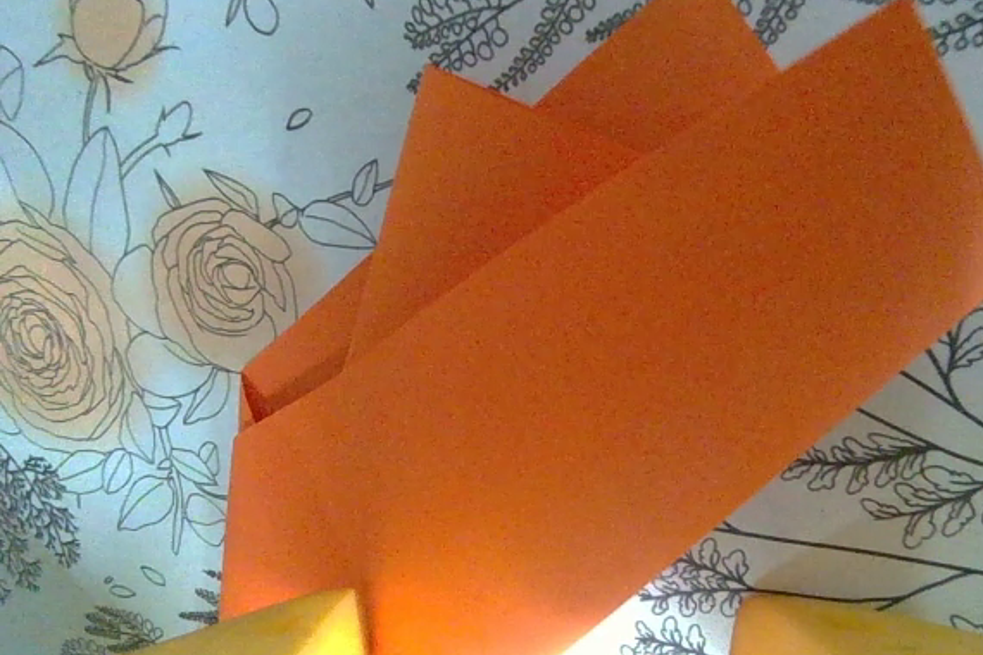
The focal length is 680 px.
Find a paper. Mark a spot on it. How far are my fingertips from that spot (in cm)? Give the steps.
Where the fingertips would meet: pixel (565, 619), depth ~ 9.3 cm
Paper: pixel (657, 336), depth ~ 7.1 cm
Forward = object depth - fingertip depth = 7.1 - 9.3 = -2.2 cm
Right of the fingertips ~ 0.9 cm
Down from the fingertips ~ -3.8 cm
Distance = sqrt(forward**2 + right**2 + down**2) = sqrt((-2.2)**2 + 0.9**2 + (-3.8)**2) = 4.5 cm
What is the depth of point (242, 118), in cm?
9.0
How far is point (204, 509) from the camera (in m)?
0.113
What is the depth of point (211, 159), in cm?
9.3
